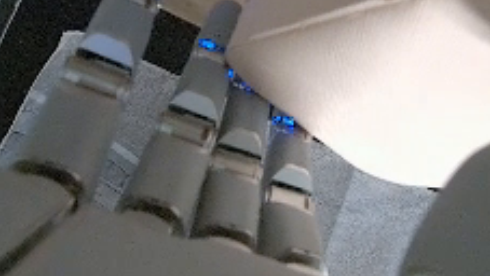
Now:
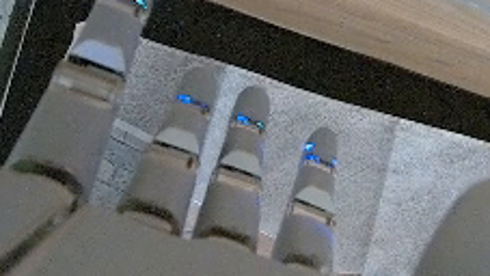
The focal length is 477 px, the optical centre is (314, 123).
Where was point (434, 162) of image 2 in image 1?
[386, 205]
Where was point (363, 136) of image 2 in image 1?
[326, 171]
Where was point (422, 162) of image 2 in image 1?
[374, 204]
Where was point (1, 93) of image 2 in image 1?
out of view
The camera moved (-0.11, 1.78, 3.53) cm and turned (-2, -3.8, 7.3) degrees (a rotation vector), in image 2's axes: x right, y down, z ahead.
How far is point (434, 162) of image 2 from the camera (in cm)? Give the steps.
In image 1: (386, 205)
Lens distortion: small, but non-square pixels can throw off triangulation
Depth ≈ 61.1 cm
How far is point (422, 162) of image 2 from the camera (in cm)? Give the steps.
In image 1: (374, 204)
Lens distortion: small, but non-square pixels can throw off triangulation
Depth ≈ 60.8 cm
